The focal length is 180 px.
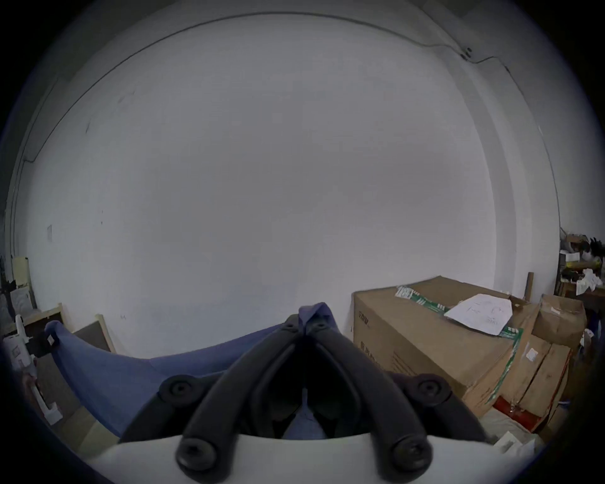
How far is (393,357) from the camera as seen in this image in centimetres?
40.2

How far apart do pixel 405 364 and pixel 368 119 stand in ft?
3.225

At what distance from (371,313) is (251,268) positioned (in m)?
0.483

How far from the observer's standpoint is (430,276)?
2.585 feet

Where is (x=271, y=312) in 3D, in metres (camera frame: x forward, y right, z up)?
(0.701, -0.129, -0.292)

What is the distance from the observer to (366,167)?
713mm

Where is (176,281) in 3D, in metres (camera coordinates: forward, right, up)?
(0.646, -0.548, -0.169)

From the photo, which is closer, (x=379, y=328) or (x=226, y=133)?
(x=379, y=328)

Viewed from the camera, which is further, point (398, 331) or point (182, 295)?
point (182, 295)

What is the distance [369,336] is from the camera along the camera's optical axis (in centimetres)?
57.0

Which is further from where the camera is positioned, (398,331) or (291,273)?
(291,273)

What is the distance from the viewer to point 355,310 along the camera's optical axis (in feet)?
2.370

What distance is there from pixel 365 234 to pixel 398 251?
0.191 metres

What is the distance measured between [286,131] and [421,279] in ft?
3.145

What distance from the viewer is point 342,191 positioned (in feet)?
2.325

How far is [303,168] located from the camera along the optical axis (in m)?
0.688

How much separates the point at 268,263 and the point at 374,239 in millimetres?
458

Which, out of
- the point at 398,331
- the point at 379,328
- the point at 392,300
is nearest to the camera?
the point at 398,331

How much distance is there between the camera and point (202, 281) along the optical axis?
2.174 ft

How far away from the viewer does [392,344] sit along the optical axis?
1.367ft

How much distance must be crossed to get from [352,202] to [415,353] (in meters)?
0.590

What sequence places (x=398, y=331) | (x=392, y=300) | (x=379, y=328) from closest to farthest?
1. (x=398, y=331)
2. (x=379, y=328)
3. (x=392, y=300)

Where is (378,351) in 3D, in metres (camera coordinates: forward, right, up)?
(0.493, 0.256, -0.365)
